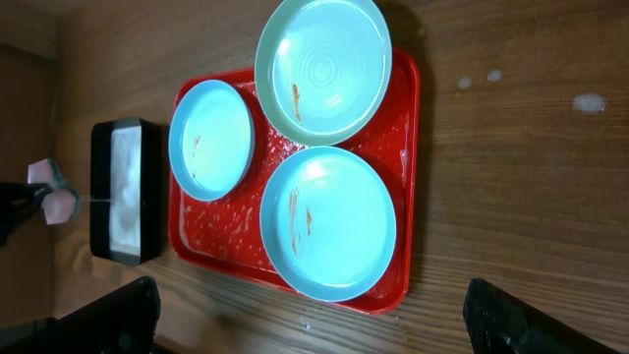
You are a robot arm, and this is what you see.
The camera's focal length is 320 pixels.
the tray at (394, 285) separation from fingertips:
0.284 m.
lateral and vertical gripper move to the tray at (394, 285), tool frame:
Right by 0.090 m, then down by 0.183 m.
